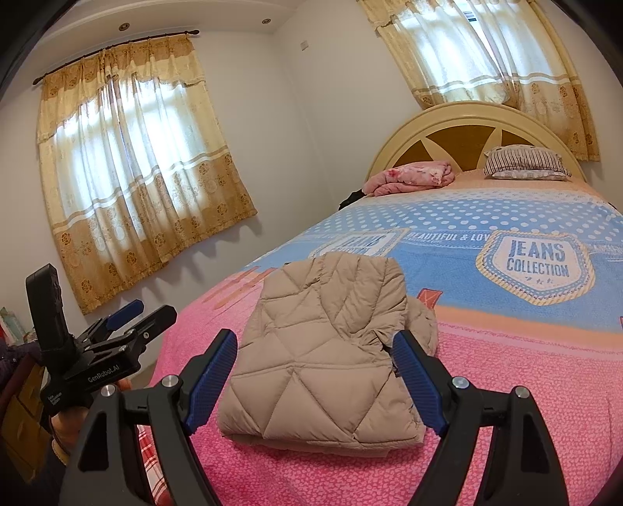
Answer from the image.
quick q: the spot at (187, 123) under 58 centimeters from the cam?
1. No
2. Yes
1. No

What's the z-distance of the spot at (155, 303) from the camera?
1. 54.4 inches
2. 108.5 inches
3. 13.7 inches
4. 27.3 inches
1. 54.4 inches

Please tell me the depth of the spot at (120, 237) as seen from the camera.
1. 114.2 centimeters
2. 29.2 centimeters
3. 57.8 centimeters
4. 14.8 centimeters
1. 114.2 centimeters

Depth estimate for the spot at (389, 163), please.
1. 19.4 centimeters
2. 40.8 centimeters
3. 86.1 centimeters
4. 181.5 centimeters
4. 181.5 centimeters

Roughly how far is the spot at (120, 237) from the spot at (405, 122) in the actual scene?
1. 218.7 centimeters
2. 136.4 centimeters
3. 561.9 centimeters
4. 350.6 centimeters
1. 218.7 centimeters

